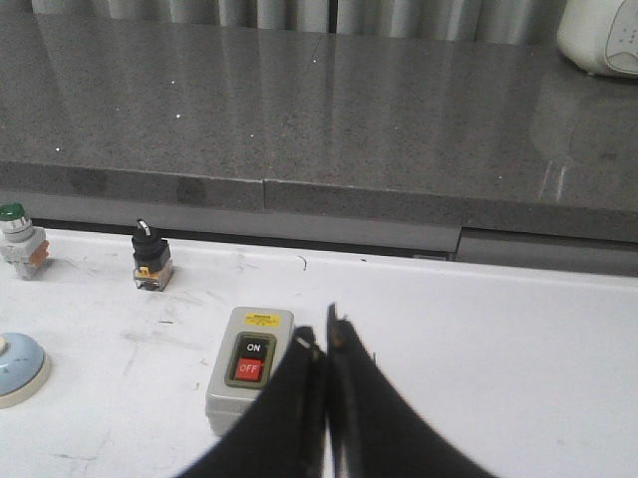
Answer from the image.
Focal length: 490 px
Input: Find how much deeper the point at [604, 76] is than the point at [20, 385] in this image. In inches, please.
Output: 17.5 inches.
Input: In this image, which is closer: the point at [431, 351] or the point at [575, 184]?
Output: The point at [431, 351].
Input: what is distance of the point at [146, 338] to the camera
In inches, please.
Output: 18.3 inches.
Input: Does the camera see the point at [409, 342] at a greater distance than the point at [382, 251]? Reply YES or NO.
Output: NO.
Input: Roughly how far is the point at [409, 342] from the point at [575, 184] in the actual scene, in inches?
Output: 10.2 inches.
Input: How far apart are the point at [431, 351] and the point at [20, 385] in real space, point to point, in inches?
Output: 13.9 inches.
